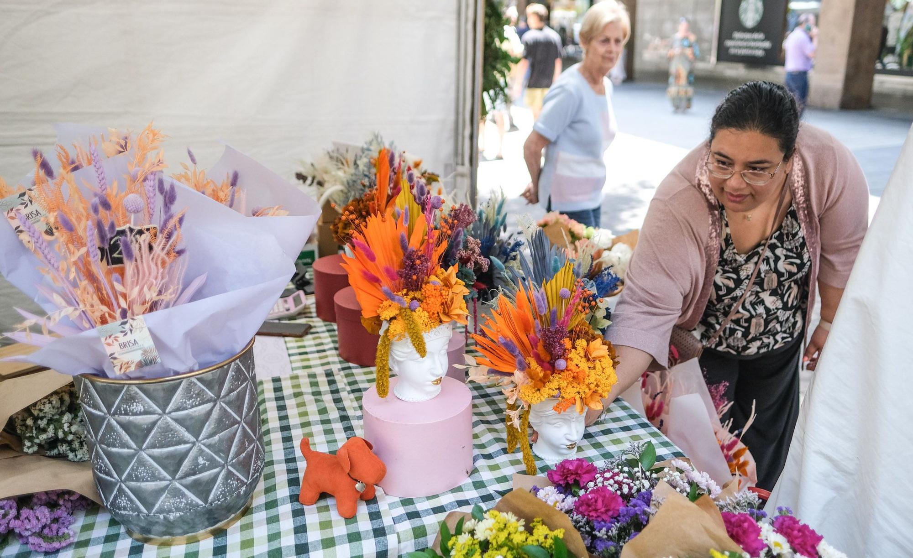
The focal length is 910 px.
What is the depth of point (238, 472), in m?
1.411
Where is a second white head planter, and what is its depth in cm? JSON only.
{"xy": [419, 367], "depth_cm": 155.6}
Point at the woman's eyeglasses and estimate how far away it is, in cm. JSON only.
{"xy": [746, 174], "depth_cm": 189.5}
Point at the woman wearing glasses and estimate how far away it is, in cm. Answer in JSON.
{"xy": [745, 262], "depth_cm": 212.5}
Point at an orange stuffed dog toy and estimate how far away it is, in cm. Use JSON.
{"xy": [341, 474], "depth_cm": 150.5}
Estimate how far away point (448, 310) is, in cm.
154.8
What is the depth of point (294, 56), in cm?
279.1
